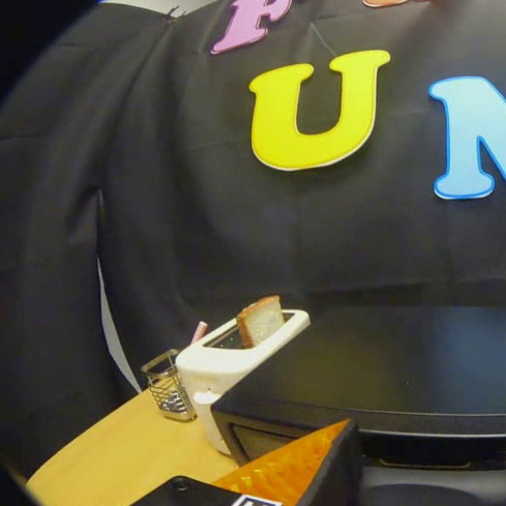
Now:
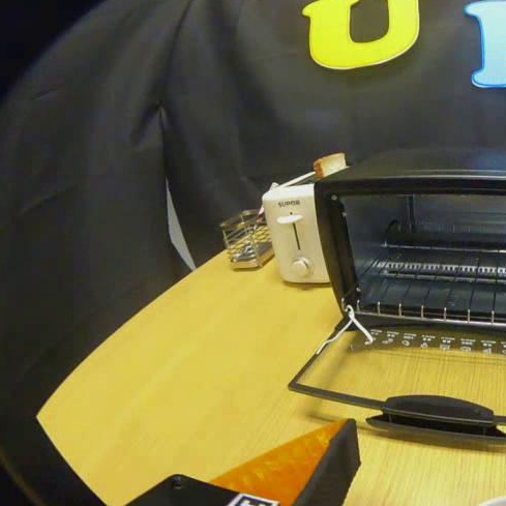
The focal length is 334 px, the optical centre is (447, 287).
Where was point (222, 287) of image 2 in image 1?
[156, 433]
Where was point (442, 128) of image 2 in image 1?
[398, 253]
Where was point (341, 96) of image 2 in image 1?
[285, 204]
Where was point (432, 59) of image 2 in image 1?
[389, 158]
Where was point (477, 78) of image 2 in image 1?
[441, 186]
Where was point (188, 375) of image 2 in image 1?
out of view
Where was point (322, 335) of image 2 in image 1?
out of view
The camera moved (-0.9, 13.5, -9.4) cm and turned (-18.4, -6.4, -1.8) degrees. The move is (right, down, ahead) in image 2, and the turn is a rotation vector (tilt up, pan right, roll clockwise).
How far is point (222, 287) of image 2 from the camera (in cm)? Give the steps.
Same point in image 1: (156, 433)
Lens distortion: too large to triangulate
Depth ≈ 50.7 cm
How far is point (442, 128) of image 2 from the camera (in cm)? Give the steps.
Same point in image 1: (398, 253)
Lens distortion: too large to triangulate
Depth ≈ 64.5 cm
